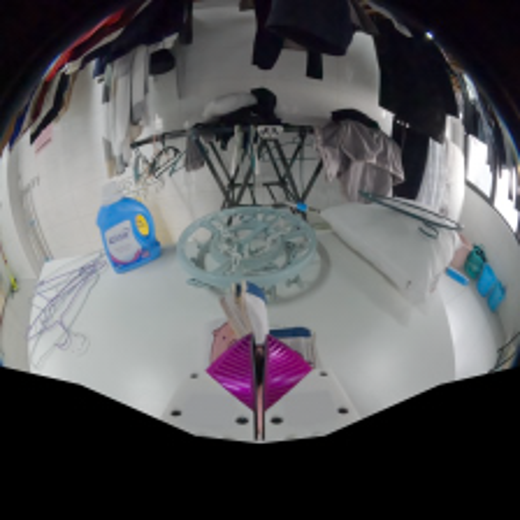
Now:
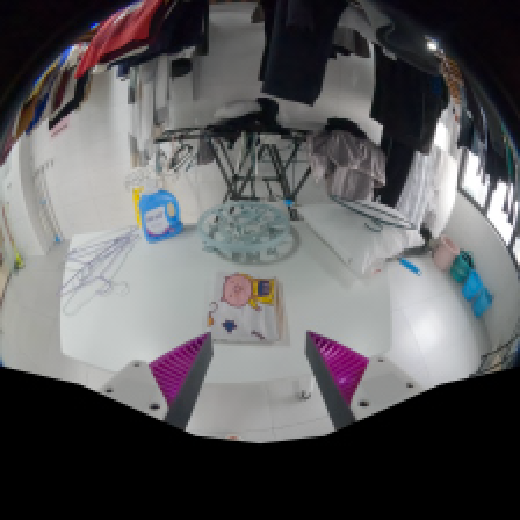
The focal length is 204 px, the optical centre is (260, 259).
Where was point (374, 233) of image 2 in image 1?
[432, 240]
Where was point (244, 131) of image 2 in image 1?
[239, 125]
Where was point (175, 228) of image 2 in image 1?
[149, 251]
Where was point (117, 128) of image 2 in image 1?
[98, 138]
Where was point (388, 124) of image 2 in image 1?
[401, 110]
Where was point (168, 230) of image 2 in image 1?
[140, 255]
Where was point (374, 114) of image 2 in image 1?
[383, 103]
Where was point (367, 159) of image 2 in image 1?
[384, 151]
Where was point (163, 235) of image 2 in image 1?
[134, 262]
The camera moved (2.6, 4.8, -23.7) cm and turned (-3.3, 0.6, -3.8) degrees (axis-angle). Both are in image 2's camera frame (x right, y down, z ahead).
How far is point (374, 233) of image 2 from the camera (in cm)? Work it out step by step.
In image 1: (432, 240)
Lens distortion: too large to triangulate
Depth by eye ≈ 56.8 cm
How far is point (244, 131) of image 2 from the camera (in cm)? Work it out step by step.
In image 1: (239, 125)
Lens distortion: too large to triangulate
Depth by eye ≈ 100.7 cm
